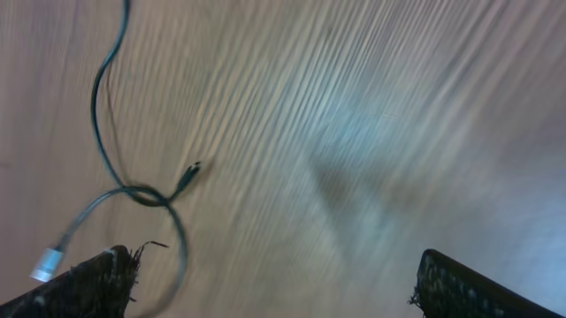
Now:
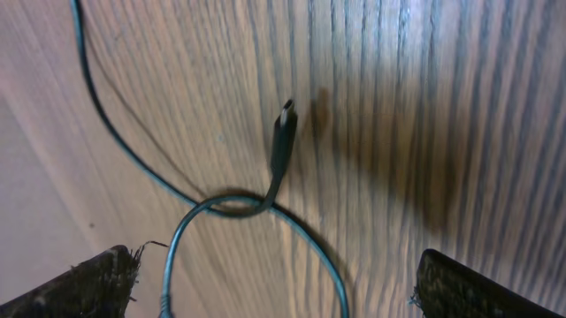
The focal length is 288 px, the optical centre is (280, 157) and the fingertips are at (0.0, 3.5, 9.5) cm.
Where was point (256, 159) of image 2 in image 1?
[172, 178]
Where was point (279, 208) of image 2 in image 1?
[169, 209]
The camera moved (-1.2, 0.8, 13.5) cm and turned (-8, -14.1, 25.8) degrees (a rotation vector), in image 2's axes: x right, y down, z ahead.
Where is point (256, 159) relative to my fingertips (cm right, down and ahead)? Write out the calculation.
Same point in image 1: (172, 178)
Lens distortion: small
With the camera's turn undone = (172, 178) rotated by (8, 14.1, -25.8) degrees = (256, 166)
Disparity in y = 166 - 159 = 7 px, too small to triangulate
Estimated depth ~ 15.1 cm
Right of the camera = (x - centre x) * depth / focal length = (256 - 280) * 15.1 / 288 = -1.3 cm
Down from the camera = (y - centre y) * depth / focal length = (159 - 157) * 15.1 / 288 = 0.1 cm
Offset = (right, down, depth) - fingertips = (-1.3, 0.1, 15.1) - (0.0, 3.5, 9.5) = (-1.3, -3.4, 5.6) cm
Between the fingers? no
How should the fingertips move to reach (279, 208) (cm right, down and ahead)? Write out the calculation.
Same point in image 1: (169, 209)
Lens distortion: small
With the camera's turn undone = (169, 209) rotated by (8, 14.1, -25.8) degrees = (266, 192)
Disparity in y = 192 - 208 = -16 px
Pixels from centre = 192 - 157 = 35 px
Depth = (focal length * move down - pixels from centre * move ahead) / disparity = (288 * 0.8 - 35 * 13.5) / (-16) = (230.4 - 472.5) / (-16) = -242.1 / (-16) = 15.1 cm
Right of the camera = (x - centre x) * depth / focal length = (279 - 280) * 15.1 / 288 = -0.1 cm
Down from the camera = (y - centre y) * depth / focal length = (208 - 157) * 15.1 / 288 = 2.7 cm
Offset = (right, down, depth) - fingertips = (-0.1, 2.7, 15.1) - (0.0, 3.5, 9.5) = (-0.1, -0.8, 5.6) cm
Between the fingers? no
